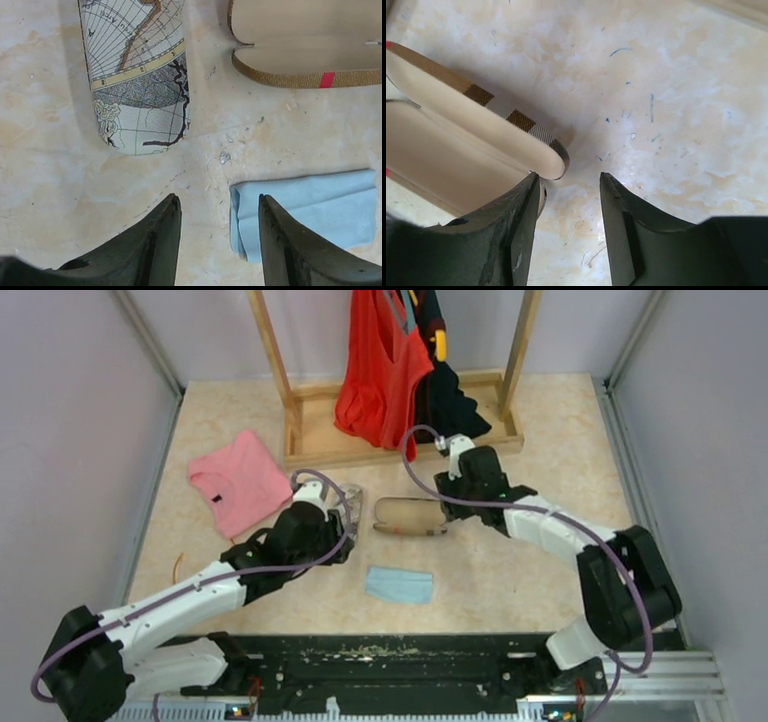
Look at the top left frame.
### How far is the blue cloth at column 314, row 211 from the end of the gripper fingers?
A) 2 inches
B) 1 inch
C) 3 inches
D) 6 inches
D

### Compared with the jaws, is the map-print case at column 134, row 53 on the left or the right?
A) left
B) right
A

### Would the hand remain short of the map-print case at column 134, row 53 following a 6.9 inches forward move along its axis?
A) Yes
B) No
B

